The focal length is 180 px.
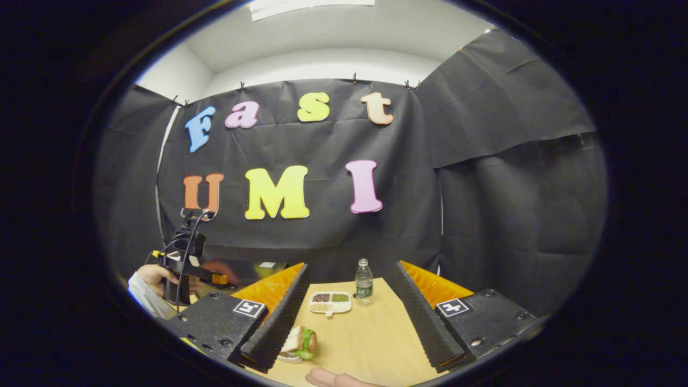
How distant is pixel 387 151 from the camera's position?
889 mm

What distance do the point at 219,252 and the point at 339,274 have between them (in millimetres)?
680

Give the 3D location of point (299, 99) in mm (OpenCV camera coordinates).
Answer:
(-289, -690, 882)

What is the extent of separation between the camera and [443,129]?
755 millimetres

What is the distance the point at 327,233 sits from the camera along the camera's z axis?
831 mm

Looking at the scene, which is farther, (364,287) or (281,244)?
(281,244)

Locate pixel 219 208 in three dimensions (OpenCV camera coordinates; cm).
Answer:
(-69.6, 6.9, 76.1)

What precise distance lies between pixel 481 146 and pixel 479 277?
2.132ft

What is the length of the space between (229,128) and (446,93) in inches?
50.55

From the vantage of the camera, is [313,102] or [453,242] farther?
[313,102]

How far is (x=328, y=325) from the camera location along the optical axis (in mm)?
388

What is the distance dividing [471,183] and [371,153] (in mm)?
541

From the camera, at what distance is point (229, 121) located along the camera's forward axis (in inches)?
31.72

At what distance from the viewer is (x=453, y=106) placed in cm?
62.6

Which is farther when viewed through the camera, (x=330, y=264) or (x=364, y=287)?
(x=330, y=264)

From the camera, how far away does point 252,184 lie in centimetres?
82.3

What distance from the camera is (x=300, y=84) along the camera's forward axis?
0.883 m

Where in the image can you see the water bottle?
(363, 282)
